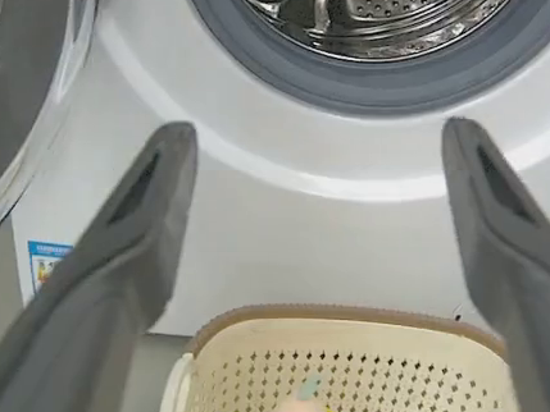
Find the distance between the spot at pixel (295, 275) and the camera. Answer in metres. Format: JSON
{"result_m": 0.635}
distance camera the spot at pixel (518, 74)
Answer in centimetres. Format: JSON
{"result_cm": 50.8}
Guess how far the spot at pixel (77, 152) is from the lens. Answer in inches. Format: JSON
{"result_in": 22.1}
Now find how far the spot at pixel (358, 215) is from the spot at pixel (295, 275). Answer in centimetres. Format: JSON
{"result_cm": 9.6}
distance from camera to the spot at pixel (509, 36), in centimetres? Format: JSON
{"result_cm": 49.5}
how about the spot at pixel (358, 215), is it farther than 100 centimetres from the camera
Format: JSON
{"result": false}
